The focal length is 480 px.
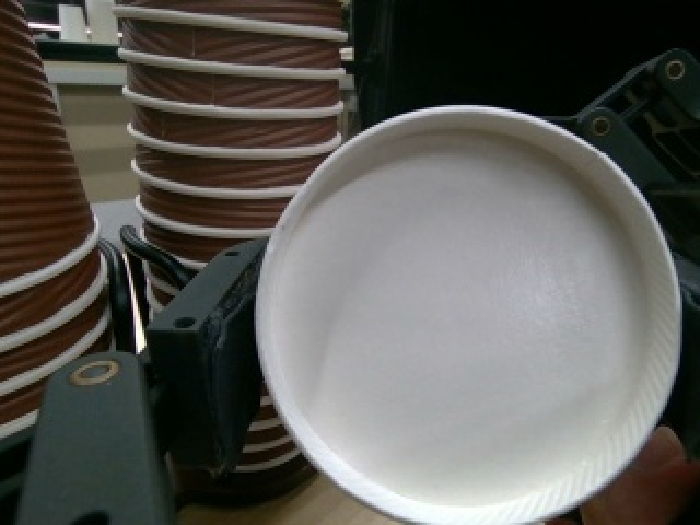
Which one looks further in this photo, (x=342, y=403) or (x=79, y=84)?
(x=79, y=84)

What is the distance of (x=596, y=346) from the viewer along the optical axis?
8.3cm

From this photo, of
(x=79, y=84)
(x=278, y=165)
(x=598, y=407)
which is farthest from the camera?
(x=79, y=84)

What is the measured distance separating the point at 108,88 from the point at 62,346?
5.033 feet

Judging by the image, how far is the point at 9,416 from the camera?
0.15 m

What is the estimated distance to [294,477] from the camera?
24.7cm

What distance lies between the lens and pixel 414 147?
0.298 feet

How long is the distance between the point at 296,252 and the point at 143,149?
130 mm

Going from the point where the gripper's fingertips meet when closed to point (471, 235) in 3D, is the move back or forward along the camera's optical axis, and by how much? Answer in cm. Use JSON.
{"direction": "back", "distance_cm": 2.1}

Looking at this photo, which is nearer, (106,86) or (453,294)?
(453,294)

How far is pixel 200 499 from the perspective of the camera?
238mm

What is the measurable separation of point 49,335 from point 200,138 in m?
0.08

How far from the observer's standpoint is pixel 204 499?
238mm

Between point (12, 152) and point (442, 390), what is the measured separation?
13.0cm

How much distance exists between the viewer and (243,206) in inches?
7.38

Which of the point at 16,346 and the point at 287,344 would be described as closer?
the point at 287,344

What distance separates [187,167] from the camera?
18.3 cm

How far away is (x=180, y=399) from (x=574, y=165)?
80 millimetres

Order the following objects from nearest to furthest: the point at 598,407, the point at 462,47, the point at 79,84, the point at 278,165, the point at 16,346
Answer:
1. the point at 598,407
2. the point at 16,346
3. the point at 278,165
4. the point at 462,47
5. the point at 79,84

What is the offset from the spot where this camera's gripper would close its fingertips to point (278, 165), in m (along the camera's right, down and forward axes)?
(-0.047, -0.045, 0.074)

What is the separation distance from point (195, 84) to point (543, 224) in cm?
13.3

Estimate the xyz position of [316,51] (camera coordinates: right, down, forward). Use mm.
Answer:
(-12, -79, 179)

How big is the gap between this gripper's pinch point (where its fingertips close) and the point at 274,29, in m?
0.11

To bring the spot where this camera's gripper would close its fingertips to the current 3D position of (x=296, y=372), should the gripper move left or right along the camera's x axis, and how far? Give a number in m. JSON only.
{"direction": "left", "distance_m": 0.030}

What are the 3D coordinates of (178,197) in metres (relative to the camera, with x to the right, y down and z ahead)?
(-0.065, -0.025, 0.189)

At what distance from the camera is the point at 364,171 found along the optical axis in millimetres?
92

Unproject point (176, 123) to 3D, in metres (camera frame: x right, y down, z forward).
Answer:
(-0.062, -0.050, 0.177)
